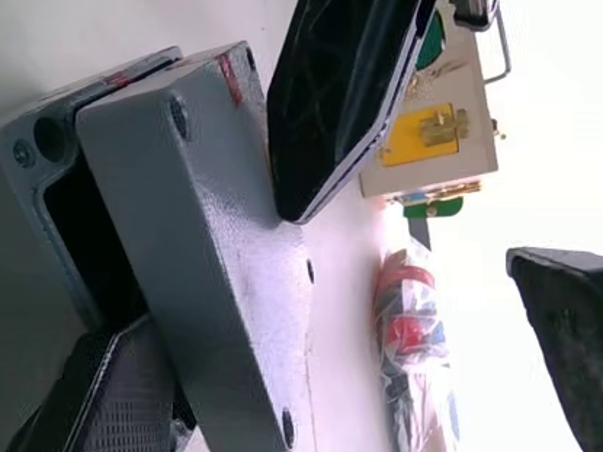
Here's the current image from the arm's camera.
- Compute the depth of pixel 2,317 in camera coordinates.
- approx. 3.6 inches
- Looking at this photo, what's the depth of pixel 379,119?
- approx. 5.4 inches
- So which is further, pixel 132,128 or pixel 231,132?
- pixel 231,132
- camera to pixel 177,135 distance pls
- approx. 3.3 inches
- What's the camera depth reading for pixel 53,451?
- approx. 2.3 inches
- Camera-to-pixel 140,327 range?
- approx. 3.3 inches
